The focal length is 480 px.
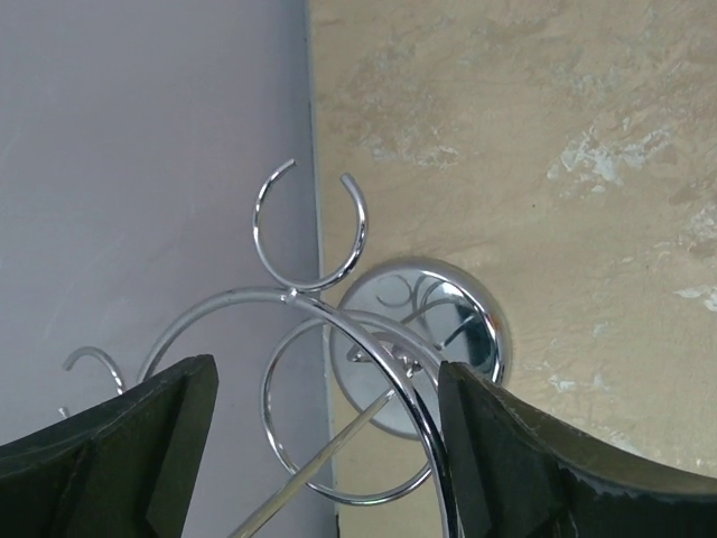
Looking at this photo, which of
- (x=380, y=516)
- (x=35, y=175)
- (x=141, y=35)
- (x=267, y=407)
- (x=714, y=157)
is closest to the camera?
(x=35, y=175)

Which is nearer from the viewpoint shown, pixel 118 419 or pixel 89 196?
pixel 118 419

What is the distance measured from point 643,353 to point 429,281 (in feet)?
0.519

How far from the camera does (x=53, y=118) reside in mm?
240

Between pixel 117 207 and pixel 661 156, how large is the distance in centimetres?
34.7

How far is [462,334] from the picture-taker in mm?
379

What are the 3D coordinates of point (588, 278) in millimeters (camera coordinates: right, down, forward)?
(164, 7, 345)

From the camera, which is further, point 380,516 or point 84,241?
point 380,516

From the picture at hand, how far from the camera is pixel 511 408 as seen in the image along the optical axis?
0.092 metres

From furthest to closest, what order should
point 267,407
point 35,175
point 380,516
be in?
point 380,516 > point 267,407 > point 35,175

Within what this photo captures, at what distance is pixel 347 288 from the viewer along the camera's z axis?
42.0 cm

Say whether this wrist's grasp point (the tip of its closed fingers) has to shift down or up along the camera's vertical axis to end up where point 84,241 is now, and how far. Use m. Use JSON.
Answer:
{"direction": "up", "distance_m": 0.040}

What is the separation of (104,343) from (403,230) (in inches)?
9.23

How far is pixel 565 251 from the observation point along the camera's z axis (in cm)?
35.0

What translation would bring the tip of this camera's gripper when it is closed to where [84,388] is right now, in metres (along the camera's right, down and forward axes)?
(-0.136, 0.038, 0.105)

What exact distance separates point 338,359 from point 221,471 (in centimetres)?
13.4

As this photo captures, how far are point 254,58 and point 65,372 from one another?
0.900ft

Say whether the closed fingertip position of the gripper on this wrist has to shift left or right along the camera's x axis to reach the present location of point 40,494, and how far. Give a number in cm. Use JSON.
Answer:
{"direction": "left", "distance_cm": 2.8}

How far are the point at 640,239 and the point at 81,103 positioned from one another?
35.7 cm

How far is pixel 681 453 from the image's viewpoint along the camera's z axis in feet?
1.079

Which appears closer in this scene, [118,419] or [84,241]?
[118,419]

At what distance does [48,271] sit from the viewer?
23.7 cm

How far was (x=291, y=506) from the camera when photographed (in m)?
0.415

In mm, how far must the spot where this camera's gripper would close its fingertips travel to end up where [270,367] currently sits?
259

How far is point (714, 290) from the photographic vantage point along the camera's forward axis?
0.316 meters

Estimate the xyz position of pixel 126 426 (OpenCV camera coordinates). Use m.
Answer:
(-0.040, 0.027, 0.081)

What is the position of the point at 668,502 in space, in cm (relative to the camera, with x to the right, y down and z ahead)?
(2.7, 2.0, 4.2)
